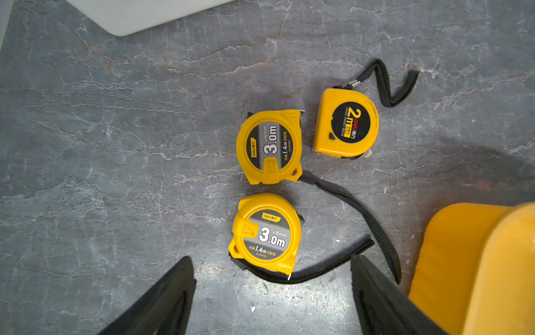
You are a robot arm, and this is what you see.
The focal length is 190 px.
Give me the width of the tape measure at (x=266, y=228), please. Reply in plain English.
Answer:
To grasp the tape measure at (x=266, y=228), the gripper must open about 5.8 centimetres.
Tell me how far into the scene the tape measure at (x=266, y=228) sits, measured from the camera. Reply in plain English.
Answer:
The camera is separated from the tape measure at (x=266, y=228) by 15.9 centimetres.
